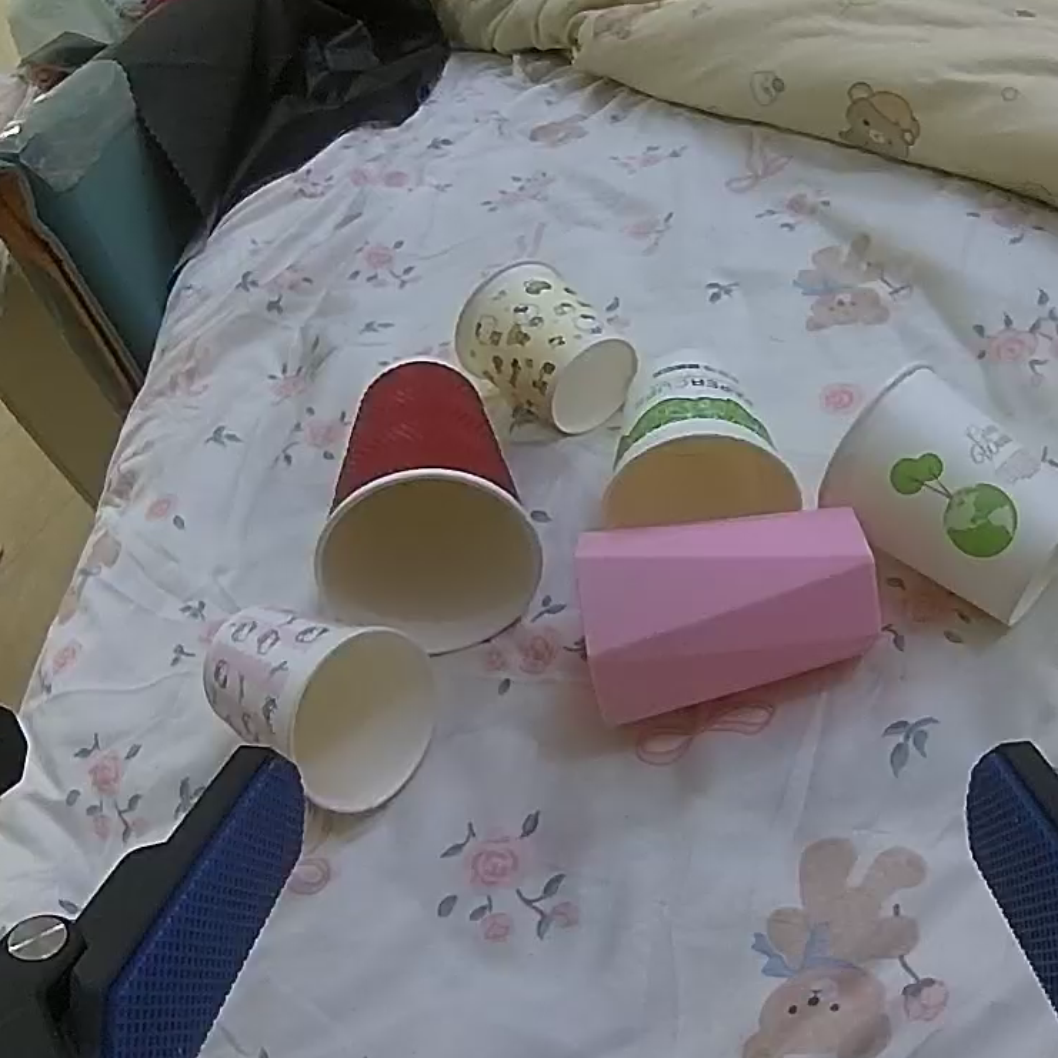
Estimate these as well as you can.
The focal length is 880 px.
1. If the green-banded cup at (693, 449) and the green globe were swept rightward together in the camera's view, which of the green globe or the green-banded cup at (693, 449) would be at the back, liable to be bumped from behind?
the green-banded cup
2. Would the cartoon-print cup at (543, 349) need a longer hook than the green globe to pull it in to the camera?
yes
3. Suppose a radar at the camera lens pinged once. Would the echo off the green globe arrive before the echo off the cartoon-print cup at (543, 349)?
yes
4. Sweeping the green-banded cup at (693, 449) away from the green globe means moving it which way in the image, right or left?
left
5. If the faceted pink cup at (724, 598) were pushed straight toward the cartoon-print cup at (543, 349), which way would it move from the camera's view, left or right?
left
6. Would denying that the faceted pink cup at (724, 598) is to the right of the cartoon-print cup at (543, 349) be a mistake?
yes
